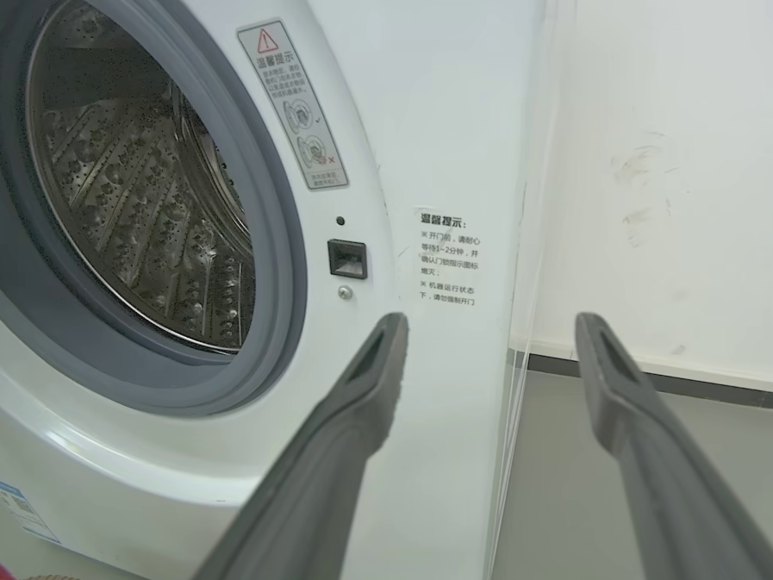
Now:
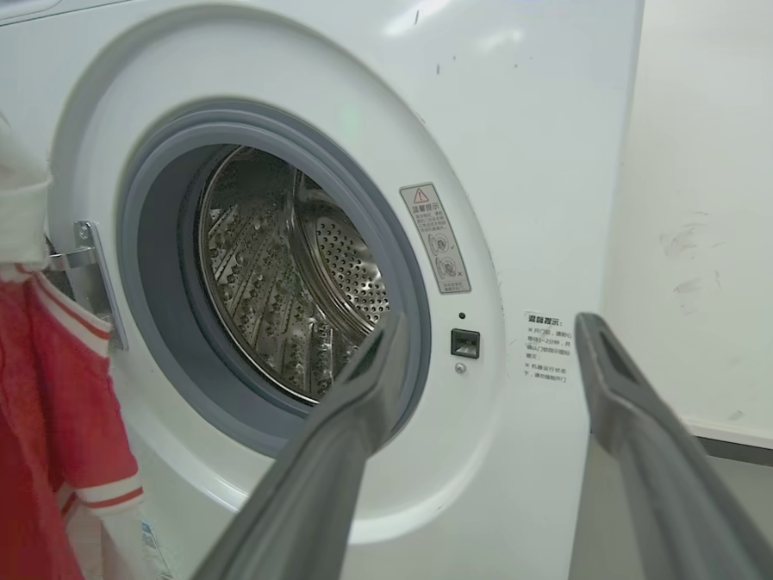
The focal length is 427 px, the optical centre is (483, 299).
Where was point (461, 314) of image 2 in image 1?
[339, 219]
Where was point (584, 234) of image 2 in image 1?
[492, 88]
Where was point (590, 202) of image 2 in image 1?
[499, 35]
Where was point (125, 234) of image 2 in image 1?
out of view
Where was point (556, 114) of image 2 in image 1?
out of view
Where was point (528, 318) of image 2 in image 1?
[421, 218]
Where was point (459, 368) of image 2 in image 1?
[344, 293]
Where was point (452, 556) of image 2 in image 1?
[356, 515]
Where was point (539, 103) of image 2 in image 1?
out of view
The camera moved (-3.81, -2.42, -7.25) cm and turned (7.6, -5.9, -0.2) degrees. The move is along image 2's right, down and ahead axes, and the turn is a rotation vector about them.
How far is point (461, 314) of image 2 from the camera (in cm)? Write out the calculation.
Same point in image 1: (339, 219)
Lens distortion: small
Without the rotation = (339, 219) rotated by (-7.6, 5.9, 0.2) degrees = (389, 278)
Disparity in x = 389 - 461 = -72 px
Pixels from centre = 389 - 483 = -94 px
Depth = (focal length · move right - pixels from centre · move ahead) / disparity = (427 · (-3.81) - (-94) · (-7.25)) / (-72) = (-1626.87 - 681.5) / (-72) = -2308.37 / (-72) = 32.1 cm
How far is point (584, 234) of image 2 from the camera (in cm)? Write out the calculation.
Same point in image 1: (492, 88)
Lens distortion: small
Without the rotation = (492, 88) rotated by (-7.6, 5.9, 0.2) degrees = (535, 153)
Disparity in y = 153 - 234 = -81 px
Pixels from centre = 153 - 299 = -146 px
Depth = (focal length · move down - pixels from centre · move ahead) / disparity = (427 · (-2.42) - (-146) · (-7.25)) / (-81) = (-1033.34 - 1058.5) / (-81) = -2091.84 / (-81) = 25.8 cm
